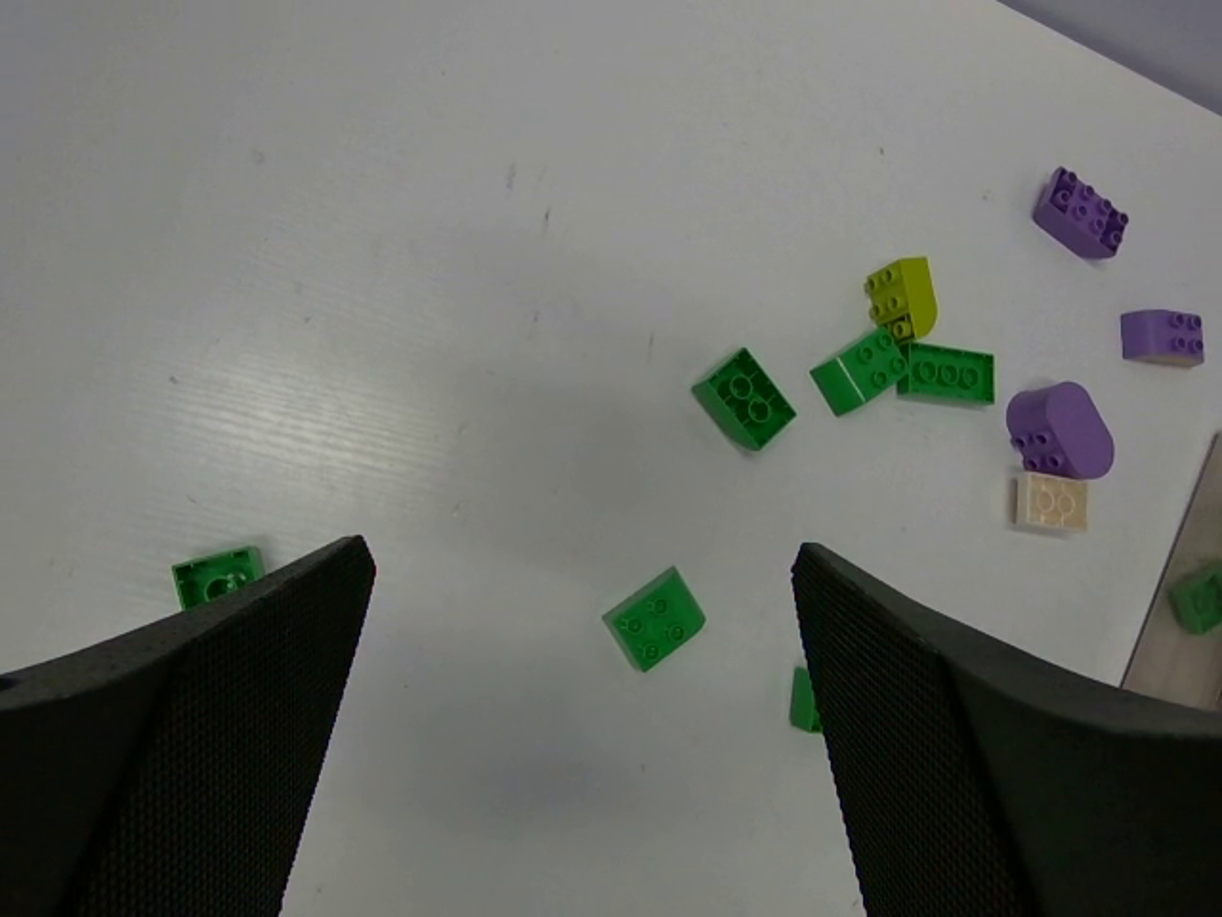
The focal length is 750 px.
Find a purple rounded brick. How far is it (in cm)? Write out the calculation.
Pixel: (1058, 430)
Opposite edges: (1048, 386), (1070, 476)
Size in the image = sqrt((1070 - 1048)^2 + (476 - 386)^2) = 93 px
Physical size: about 5.7 cm
Distance from the camera = focal length * physical size / size in the image = 750 * 5.7 / 93 = 46.0 cm
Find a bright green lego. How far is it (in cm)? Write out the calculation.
Pixel: (736, 392)
Opposite edges: (716, 367), (772, 437)
Size in the image = sqrt((772 - 716)^2 + (437 - 367)^2) = 90 px
Physical size: about 4.9 cm
Distance from the camera = focal length * physical size / size in the image = 750 * 4.9 / 90 = 40.8 cm
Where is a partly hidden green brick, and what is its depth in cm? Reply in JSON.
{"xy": [210, 577], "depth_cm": 31.7}
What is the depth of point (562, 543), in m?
0.380
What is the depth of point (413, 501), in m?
0.361
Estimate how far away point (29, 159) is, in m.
0.328
